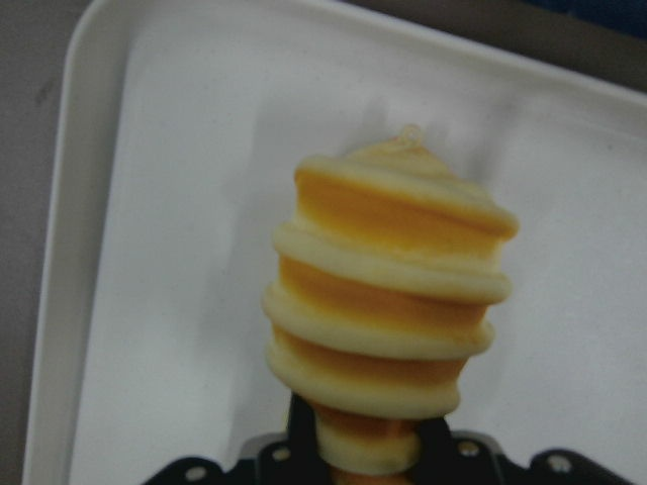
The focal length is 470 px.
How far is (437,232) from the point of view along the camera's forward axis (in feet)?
0.358

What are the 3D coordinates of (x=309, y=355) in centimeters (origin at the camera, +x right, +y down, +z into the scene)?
(-0.5, 2.8, 11.4)

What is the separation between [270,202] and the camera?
5.55 inches

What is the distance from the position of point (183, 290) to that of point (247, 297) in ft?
0.068

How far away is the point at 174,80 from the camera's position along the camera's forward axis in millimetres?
132

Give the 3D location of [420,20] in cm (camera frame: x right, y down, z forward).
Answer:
(2.5, -6.0, 12.8)

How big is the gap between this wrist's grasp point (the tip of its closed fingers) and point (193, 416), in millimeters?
59

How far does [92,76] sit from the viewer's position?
0.127 m

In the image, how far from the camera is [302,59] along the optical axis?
129 mm

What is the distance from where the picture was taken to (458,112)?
13.1 cm

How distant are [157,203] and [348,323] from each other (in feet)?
0.242

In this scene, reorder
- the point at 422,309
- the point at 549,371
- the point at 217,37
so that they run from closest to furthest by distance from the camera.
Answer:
the point at 422,309
the point at 217,37
the point at 549,371

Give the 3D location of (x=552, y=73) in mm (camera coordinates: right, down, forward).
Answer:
(57, -42, 119)

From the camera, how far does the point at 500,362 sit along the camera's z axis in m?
0.152

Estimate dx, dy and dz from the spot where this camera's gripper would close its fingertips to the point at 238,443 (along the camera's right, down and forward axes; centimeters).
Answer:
(-4.3, 1.2, 0.6)

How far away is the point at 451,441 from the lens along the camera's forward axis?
0.116 m

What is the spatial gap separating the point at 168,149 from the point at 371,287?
0.075 meters

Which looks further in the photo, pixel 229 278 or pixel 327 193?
pixel 229 278

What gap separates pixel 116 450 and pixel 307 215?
4.81 inches

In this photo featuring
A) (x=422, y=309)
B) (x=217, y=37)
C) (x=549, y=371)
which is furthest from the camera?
(x=549, y=371)

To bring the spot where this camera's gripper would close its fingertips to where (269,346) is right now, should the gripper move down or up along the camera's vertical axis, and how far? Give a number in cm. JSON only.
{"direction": "up", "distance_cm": 3.2}

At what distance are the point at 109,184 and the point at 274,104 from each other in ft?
0.184

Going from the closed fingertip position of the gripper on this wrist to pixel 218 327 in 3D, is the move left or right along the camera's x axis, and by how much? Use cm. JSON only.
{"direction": "left", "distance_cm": 4.7}

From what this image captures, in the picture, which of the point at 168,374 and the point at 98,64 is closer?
the point at 98,64

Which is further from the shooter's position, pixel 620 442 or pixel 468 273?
pixel 620 442

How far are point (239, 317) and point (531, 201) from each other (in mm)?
97

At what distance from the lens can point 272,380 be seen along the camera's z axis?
158 millimetres
